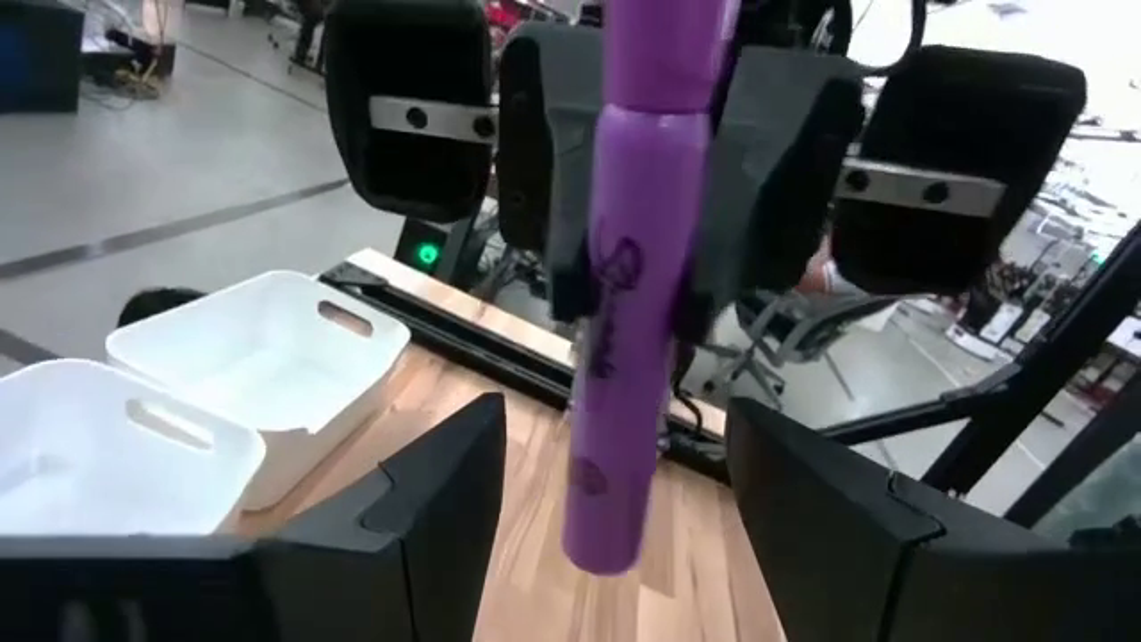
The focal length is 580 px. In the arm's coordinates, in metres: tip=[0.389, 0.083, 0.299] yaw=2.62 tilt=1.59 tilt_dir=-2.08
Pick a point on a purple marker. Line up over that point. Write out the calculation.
Purple marker: pixel (667, 36)
Going straight down, the gripper lands at: (627, 427)
Gap right in the picture ≈ -0.023 m (measured in the arm's xy plane; from this camera angle, the point appears right of the landing spot)
Gap up in the picture ≈ -0.013 m (measured in the arm's xy plane; from this camera angle, the point appears above the landing spot)
Picture right, in the arm's axes = (cos(yaw), sin(yaw)) = (cos(2.62), sin(2.62)) = (-0.867, 0.498)
Picture up, in the arm's axes = (-sin(yaw), cos(yaw)) = (-0.498, -0.867)
Move = gap right * picture right + gap up * picture up = -0.023 * (-0.867, 0.498) + (-0.013) * (-0.498, -0.867) = (0.026, 0.000) m
New position = tip + move = (0.389, 0.083) + (0.026, 0.000) = (0.415, 0.083) m
Distance to move = sqrt(0.026^2 + 0.000^2) = 0.026 m
Lined up to begin with (within 0.02 m)? 0.026 >= 0.02, so no
